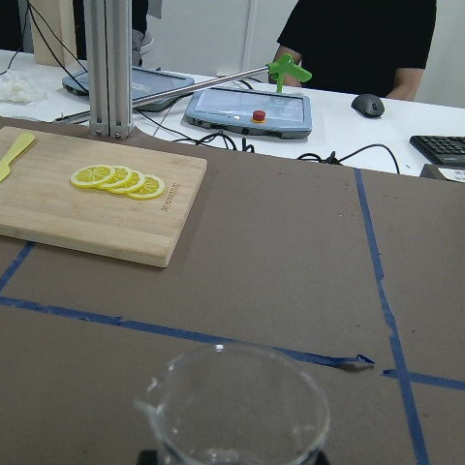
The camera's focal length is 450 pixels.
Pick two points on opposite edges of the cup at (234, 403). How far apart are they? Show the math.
Physical span ~ 15.4 cm
Opposite edges: (135, 403), (327, 403)
Apparent span = 327 - 135 = 192 px
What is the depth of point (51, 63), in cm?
131.5
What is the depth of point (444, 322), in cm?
45.8
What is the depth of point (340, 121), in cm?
113.7
